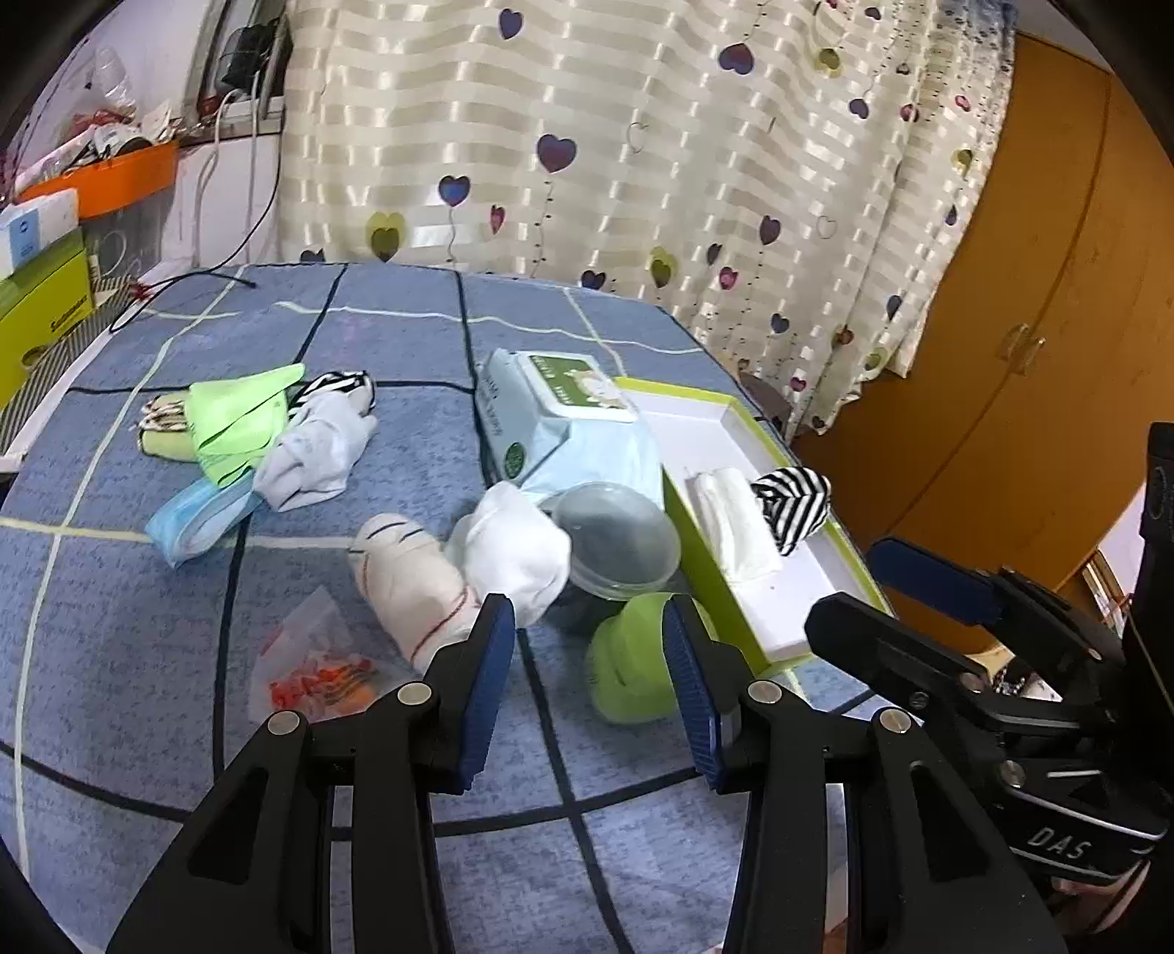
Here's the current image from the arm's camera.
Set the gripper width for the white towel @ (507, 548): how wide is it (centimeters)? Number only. 5.7
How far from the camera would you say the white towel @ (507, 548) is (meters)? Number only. 0.201
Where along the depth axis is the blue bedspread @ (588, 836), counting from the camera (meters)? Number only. 0.165
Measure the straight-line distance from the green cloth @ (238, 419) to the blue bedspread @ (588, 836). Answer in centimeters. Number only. 30.2
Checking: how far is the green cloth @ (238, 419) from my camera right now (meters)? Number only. 0.217
